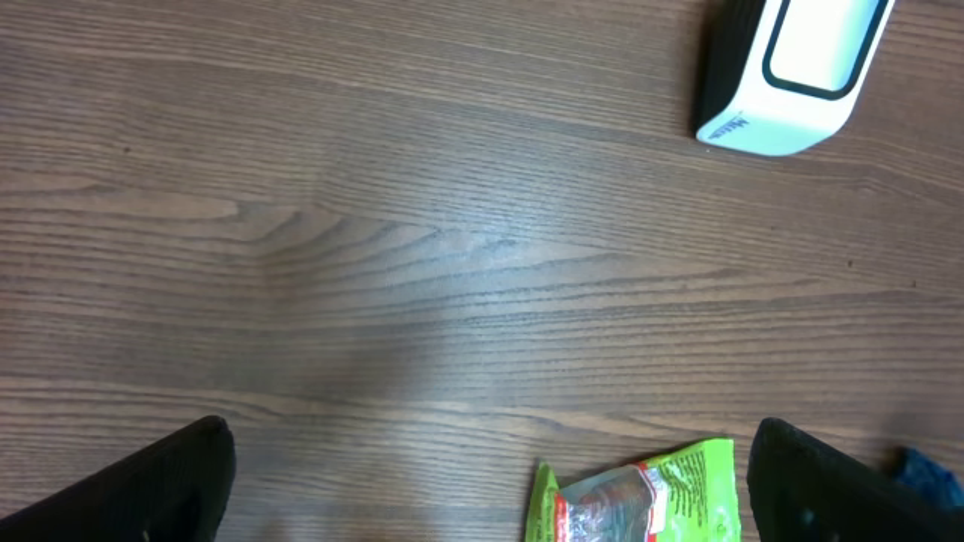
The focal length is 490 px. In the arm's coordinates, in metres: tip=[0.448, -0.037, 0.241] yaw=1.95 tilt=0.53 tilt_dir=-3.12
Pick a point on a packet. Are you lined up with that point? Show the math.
Packet: pixel (660, 499)
Going straight down, the gripper lands at: (410, 333)
Error right in the image ≈ 0.178 m
Error up in the image ≈ -0.120 m
Image right, in the arm's axes = (cos(yaw), sin(yaw)) = (cos(1.95), sin(1.95)) = (-0.370, 0.929)
Image up, in the arm's axes = (-sin(yaw), cos(yaw)) = (-0.929, -0.370)
Move = error right · image right + error up · image up = 0.178 · (-0.370, 0.929) + (-0.120) · (-0.929, -0.370) = (0.046, 0.210) m
Target = tip + move = (0.448, -0.037) + (0.046, 0.210) = (0.494, 0.173) m
Distance to move = √(0.046² + 0.210²) = 0.215 m
Lined up (within 0.02 m)? 0.215 ≥ 0.02, so no
